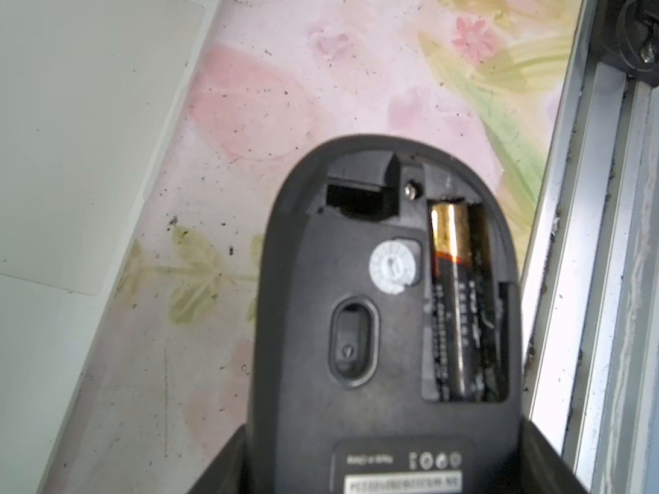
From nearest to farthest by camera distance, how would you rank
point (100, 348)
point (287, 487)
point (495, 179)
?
1. point (287, 487)
2. point (100, 348)
3. point (495, 179)

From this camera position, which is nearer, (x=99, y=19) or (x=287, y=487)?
(x=287, y=487)

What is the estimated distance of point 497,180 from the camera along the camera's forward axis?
0.219 m

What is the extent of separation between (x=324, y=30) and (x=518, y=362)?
0.644 feet

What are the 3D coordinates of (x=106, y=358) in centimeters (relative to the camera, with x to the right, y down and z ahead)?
(-9.2, 4.3, 19.0)

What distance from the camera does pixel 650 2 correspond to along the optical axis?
0.742ft

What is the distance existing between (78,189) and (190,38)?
0.273 ft

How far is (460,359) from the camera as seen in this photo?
8.3 centimetres

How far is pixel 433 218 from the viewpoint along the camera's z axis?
0.090 meters

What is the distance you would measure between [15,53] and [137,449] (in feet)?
0.557

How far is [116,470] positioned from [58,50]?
0.173 metres

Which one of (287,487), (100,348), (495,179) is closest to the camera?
(287,487)

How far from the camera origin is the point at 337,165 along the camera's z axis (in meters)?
0.089

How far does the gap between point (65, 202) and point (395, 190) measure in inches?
6.34

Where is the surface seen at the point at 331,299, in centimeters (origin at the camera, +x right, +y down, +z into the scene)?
(0.1, 0.9, 8.0)

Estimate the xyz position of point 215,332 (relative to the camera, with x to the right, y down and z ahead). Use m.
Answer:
(-0.050, 0.035, 0.195)

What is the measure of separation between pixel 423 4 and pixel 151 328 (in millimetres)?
218

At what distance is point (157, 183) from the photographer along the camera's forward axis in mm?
201

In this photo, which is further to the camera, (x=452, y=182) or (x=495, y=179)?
(x=495, y=179)

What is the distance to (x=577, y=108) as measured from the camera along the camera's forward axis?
233mm

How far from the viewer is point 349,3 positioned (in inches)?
8.81

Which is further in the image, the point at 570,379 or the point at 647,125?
the point at 647,125

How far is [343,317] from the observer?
0.081 m
